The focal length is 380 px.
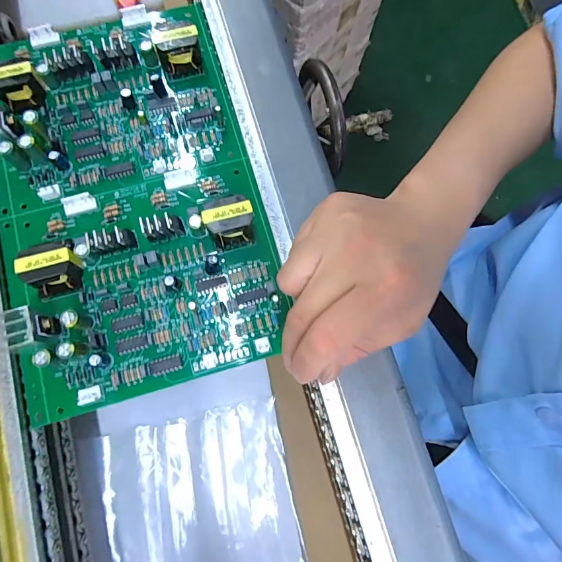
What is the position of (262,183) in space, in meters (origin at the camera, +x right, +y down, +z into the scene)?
(-0.012, -0.063, 0.250)

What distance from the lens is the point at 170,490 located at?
11.63 inches

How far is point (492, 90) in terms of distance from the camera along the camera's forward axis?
0.911 ft

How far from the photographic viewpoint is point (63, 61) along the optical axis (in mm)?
255

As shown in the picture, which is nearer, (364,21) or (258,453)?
(258,453)

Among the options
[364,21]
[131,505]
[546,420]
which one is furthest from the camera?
[364,21]

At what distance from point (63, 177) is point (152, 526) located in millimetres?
263

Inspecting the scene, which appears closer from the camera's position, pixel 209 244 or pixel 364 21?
pixel 209 244

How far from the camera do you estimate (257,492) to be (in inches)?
11.70

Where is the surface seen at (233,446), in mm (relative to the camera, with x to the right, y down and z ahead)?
(-39, 135, 309)

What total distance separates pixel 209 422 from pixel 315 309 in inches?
7.06

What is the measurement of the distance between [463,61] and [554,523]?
1.453 m

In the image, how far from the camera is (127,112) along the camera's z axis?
0.263m

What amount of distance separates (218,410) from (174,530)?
0.093 m

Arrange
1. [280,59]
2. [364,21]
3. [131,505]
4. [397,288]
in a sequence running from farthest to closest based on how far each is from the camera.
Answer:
1. [364,21]
2. [131,505]
3. [280,59]
4. [397,288]

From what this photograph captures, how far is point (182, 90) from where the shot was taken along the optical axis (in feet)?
0.884

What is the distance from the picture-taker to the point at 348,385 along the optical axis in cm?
21.7

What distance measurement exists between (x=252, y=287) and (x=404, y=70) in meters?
1.310

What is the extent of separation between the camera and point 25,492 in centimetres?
20.1

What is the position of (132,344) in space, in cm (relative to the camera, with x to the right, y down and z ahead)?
(-8.8, 3.8, 22.5)

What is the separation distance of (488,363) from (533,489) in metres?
0.074

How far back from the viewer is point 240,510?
0.294 metres

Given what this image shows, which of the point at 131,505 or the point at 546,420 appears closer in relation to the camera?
the point at 546,420
